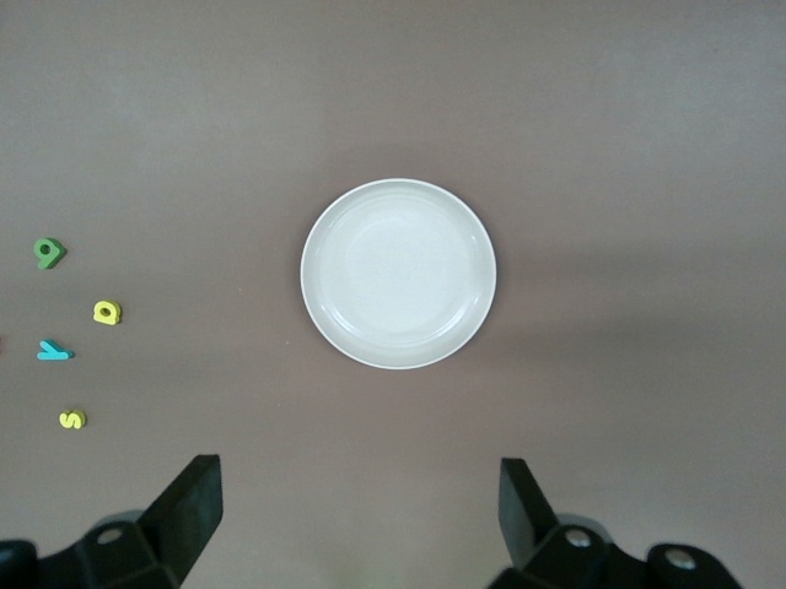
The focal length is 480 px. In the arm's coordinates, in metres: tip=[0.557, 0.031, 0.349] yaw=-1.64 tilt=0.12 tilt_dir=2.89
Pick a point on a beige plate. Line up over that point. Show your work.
Beige plate: pixel (399, 274)
Spot straight below the gripper: (389, 276)
Gap right in the image ≈ 0.011 m
Gap up in the image ≈ 0.003 m
Image right, in the arm's axes = (cos(yaw), sin(yaw)) = (cos(-1.64), sin(-1.64)) = (-0.069, -0.998)
Image up, in the arm's axes = (-sin(yaw), cos(yaw)) = (0.998, -0.069)
Move = gap right × image right + gap up × image up = 0.011 × (-0.069, -0.998) + 0.003 × (0.998, -0.069) = (0.002, -0.011) m
New position = tip + move = (0.557, 0.031) + (0.002, -0.011) = (0.559, 0.020) m
Distance to move = √(0.002² + (-0.011)²) = 0.011 m
Lined up to begin with (within 0.02 m)? 0.011 < 0.02, so yes
